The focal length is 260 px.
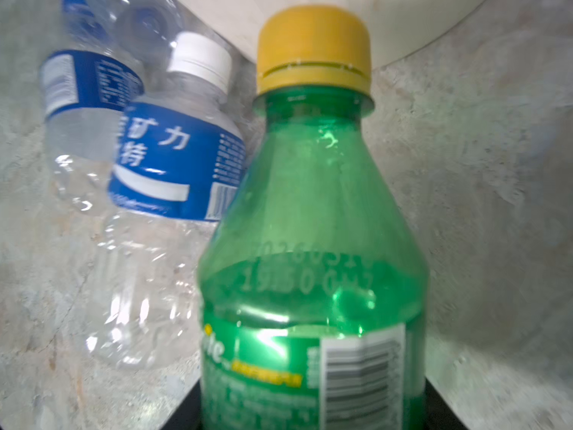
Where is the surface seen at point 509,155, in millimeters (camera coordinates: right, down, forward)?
(106, -26, 111)

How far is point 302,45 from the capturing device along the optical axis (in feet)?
0.183

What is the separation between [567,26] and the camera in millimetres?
103

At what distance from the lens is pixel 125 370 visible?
219mm

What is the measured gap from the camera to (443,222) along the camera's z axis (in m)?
0.123

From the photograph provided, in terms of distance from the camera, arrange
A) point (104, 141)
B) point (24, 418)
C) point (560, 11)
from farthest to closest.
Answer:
point (24, 418) → point (104, 141) → point (560, 11)

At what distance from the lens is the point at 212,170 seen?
0.429ft

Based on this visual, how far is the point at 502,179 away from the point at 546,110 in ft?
0.112

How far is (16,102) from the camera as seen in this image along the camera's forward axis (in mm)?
303

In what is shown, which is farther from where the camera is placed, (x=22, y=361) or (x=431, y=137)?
(x=22, y=361)

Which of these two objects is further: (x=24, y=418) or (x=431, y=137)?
(x=24, y=418)

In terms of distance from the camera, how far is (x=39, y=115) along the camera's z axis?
28.4 centimetres

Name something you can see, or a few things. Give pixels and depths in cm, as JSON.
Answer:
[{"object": "yellow cap", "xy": [314, 49], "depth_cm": 5.5}]

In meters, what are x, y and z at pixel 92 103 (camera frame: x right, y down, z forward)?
(-0.115, -0.063, 0.165)

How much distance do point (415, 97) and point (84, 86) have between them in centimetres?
19.4

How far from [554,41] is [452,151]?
2.42 inches

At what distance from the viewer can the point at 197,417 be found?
0.065 meters

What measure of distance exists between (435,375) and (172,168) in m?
0.158
